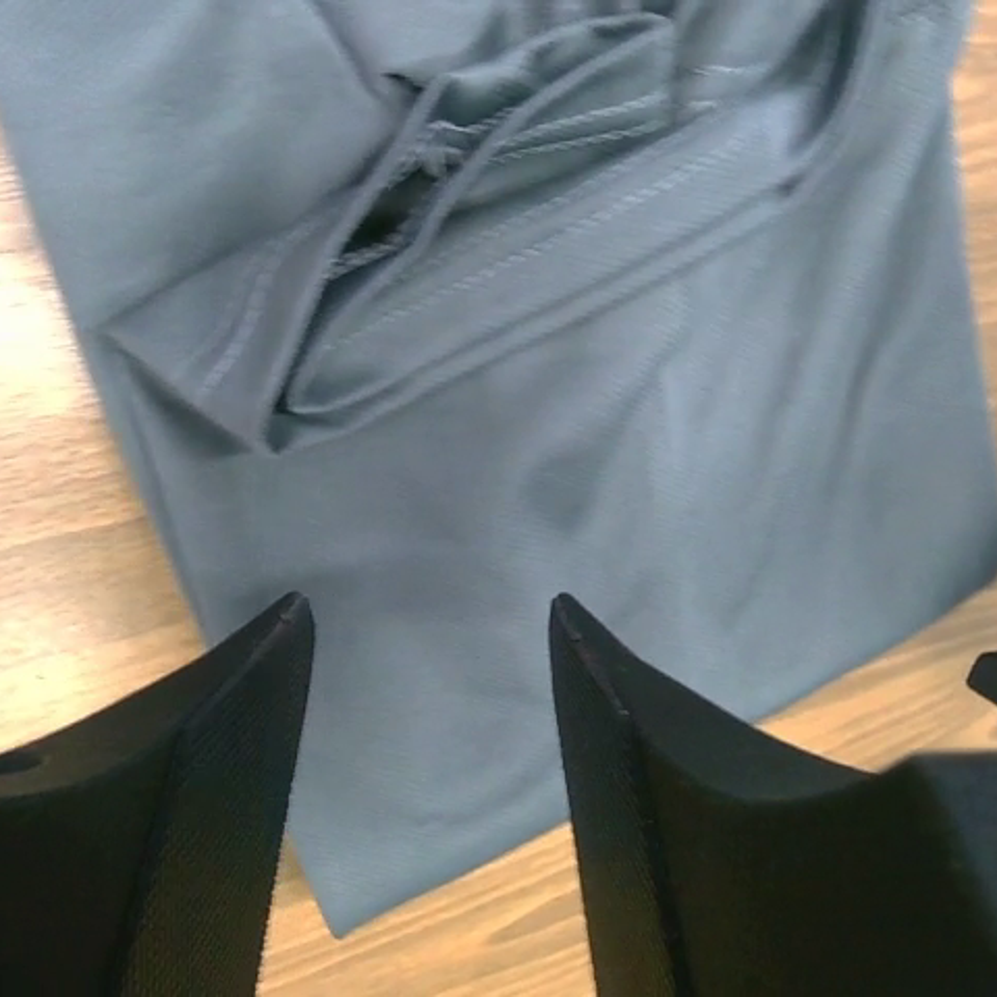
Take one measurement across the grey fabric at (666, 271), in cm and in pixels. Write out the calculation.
True size ≈ 20.8 cm
Edges: (133, 472), (954, 164)
Size in the image = sqrt((954 - 133)^2 + (472 - 164)^2) = 877 px
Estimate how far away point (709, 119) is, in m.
0.168
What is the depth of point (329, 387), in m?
0.166
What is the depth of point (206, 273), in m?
0.161
